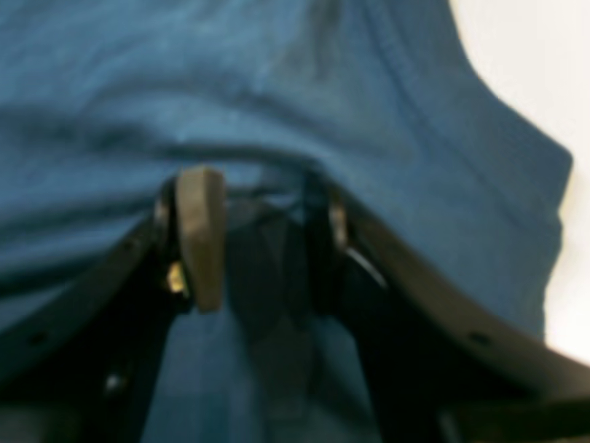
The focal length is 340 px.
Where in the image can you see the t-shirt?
(52, 92)

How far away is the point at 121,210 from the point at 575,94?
15.8 centimetres

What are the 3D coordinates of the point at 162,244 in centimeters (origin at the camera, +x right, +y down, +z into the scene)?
(-3.3, 0.6, 8.1)

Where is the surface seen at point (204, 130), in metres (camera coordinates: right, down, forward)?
(-0.031, -0.031, 0.113)

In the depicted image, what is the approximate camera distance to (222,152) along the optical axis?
0.367 ft

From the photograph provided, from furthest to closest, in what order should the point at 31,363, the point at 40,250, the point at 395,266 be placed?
the point at 40,250, the point at 395,266, the point at 31,363

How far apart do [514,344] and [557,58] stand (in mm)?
113

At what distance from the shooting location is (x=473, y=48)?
4.73 inches

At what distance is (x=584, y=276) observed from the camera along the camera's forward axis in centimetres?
11.4

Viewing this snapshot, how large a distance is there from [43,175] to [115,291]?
0.261ft

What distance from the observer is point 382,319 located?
7.4 cm

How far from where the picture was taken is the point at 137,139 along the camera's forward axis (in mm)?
114

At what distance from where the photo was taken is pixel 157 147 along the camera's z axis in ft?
0.37

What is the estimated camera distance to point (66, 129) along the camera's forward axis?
0.11 meters

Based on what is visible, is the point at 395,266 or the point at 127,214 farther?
the point at 127,214

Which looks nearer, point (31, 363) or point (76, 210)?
point (31, 363)

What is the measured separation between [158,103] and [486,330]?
0.11m

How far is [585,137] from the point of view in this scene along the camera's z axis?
11.9 centimetres
